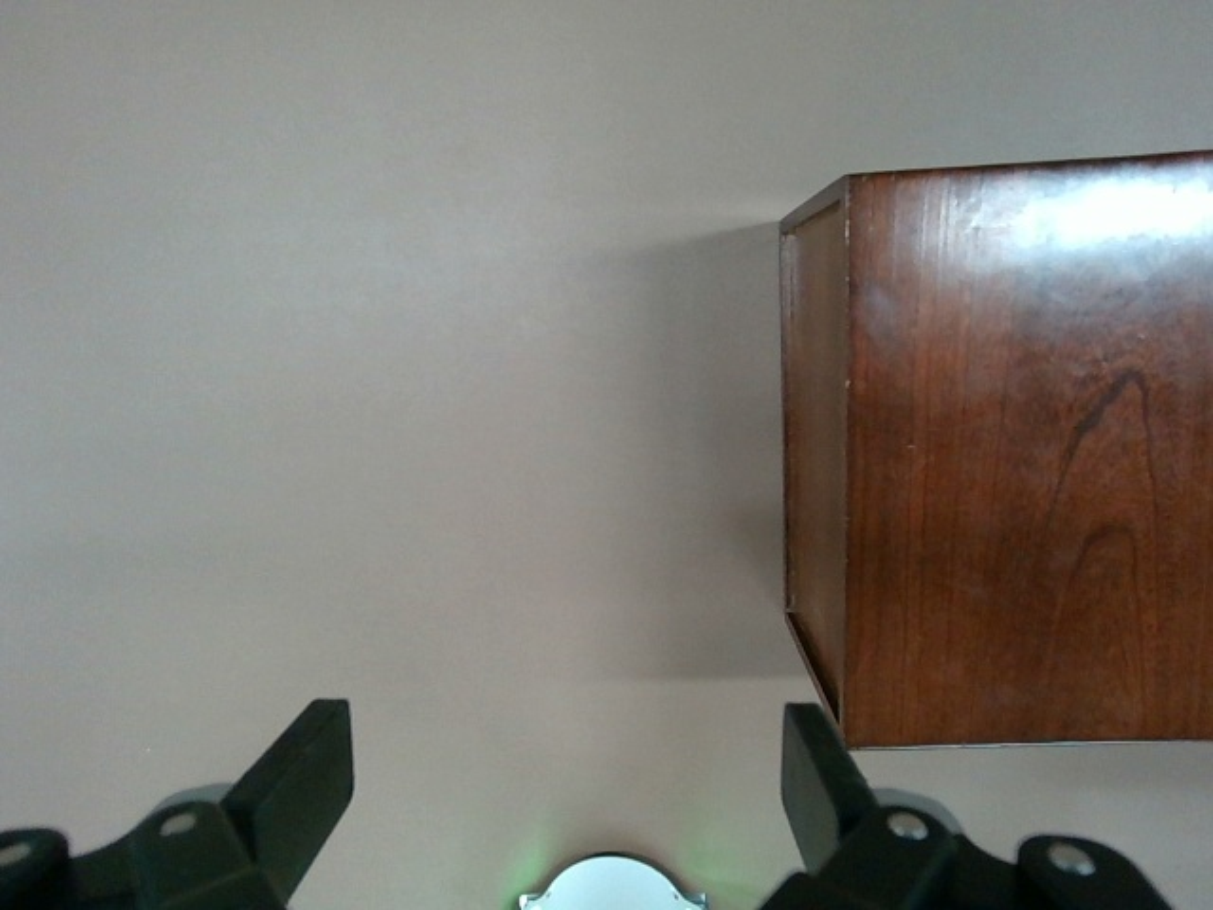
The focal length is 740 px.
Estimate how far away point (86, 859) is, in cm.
10.4
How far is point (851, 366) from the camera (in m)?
0.414
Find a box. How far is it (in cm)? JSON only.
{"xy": [1024, 455], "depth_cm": 41.9}
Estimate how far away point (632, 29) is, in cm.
57.9
